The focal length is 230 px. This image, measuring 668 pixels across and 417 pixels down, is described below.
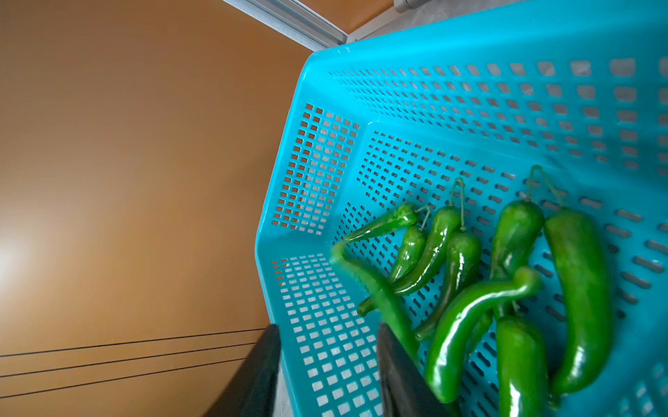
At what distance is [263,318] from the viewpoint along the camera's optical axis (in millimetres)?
554

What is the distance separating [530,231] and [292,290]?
0.226m

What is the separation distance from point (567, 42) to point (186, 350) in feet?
2.124

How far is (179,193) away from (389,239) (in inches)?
14.72

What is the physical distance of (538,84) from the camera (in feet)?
0.337

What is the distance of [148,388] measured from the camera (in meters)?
0.465

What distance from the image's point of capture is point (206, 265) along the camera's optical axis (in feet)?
1.537

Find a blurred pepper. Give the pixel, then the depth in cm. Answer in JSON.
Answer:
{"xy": [376, 292], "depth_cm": 21.6}

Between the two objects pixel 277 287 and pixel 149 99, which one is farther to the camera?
pixel 149 99

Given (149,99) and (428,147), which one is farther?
(149,99)

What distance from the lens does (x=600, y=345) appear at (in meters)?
0.112

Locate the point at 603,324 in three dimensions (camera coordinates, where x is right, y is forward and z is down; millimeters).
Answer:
(132, 112, 54)

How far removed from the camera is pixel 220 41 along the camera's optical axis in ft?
1.314

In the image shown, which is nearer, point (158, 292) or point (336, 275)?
point (336, 275)

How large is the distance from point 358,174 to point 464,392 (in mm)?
234

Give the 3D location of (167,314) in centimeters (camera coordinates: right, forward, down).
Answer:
(-31.0, 45.4, 20.0)

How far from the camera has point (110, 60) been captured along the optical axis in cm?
34.2

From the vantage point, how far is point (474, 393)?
168 millimetres
